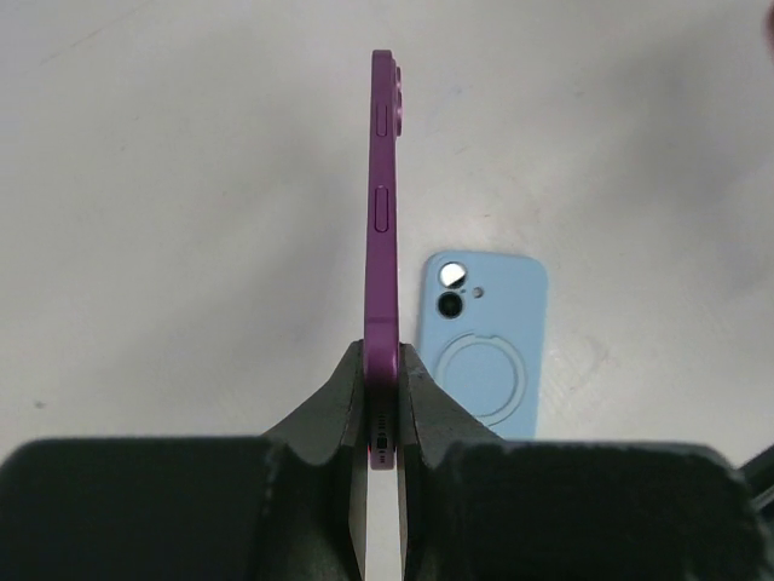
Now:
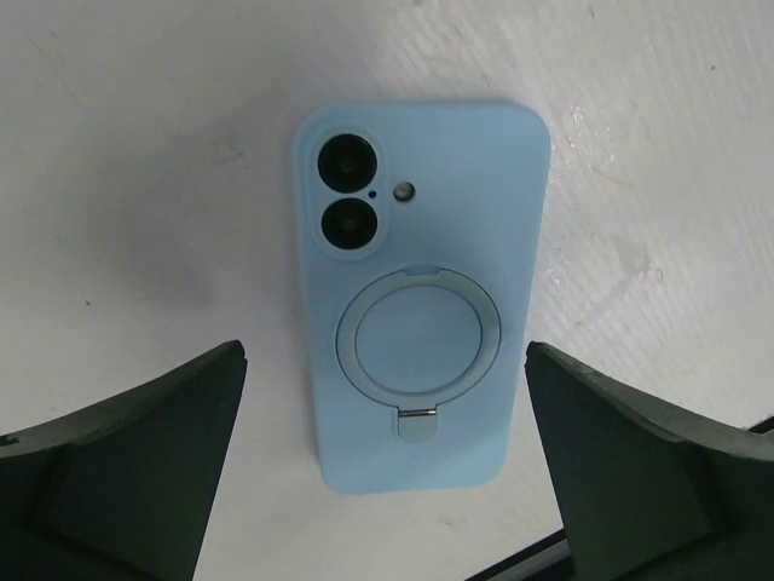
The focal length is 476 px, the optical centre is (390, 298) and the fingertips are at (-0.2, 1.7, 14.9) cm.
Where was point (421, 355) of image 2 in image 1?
[480, 388]
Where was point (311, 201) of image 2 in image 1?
[433, 291]
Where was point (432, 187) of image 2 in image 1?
[491, 293]
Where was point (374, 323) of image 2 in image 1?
[457, 362]
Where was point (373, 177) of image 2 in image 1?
[463, 283]
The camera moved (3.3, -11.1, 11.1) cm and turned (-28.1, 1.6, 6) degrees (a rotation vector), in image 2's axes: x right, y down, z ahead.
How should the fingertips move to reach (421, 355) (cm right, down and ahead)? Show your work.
Match in image 1: (480, 388)
Lens distortion: small
Without the rotation = (480, 388) rotated by (28.1, -1.6, -6) degrees = (465, 140)
Disparity in y = 140 - 355 = -215 px
Pixels from centre = 140 - 298 = -158 px
Depth = (focal length × move down - pixels from centre × move ahead) / disparity = (476 × (-11.1) - (-158) × 11.1) / (-215) = (-5283.6 - (-1753.8)) / (-215) = -3529.8 / (-215) = 16.4 cm
Right of the camera = (x - centre x) × depth / focal length = (421 - 390) × 16.4 / 476 = 1.1 cm
Down from the camera = (y - centre y) × depth / focal length = (355 - 298) × 16.4 / 476 = 2.0 cm
From the fingertips = (right, down, depth) - fingertips = (1.1, 2.0, 16.4) - (-0.2, 1.7, 14.9) = (1.3, 0.3, 1.5) cm
Between the fingers? maybe
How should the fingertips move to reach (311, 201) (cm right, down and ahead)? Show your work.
Match in image 1: (433, 291)
Lens distortion: small
Without the rotation = (433, 291) rotated by (28.1, -1.6, -6) degrees = (410, 31)
Disparity in y = 31 - 201 = -170 px
Pixels from centre = 31 - 298 = -267 px
Depth = (focal length × move down - pixels from centre × move ahead) / disparity = (476 × (-11.1) - (-267) × 11.1) / (-170) = (-5283.6 - (-2963.7)) / (-170) = -2319.9 / (-170) = 13.6 cm
Right of the camera = (x - centre x) × depth / focal length = (311 - 390) × 13.6 / 476 = -2.3 cm
Down from the camera = (y - centre y) × depth / focal length = (201 - 298) × 13.6 / 476 = -2.8 cm
From the fingertips = (right, down, depth) - fingertips = (-2.3, -2.8, 13.6) - (-0.2, 1.7, 14.9) = (-2.1, -4.5, -1.3) cm
Between the fingers? no
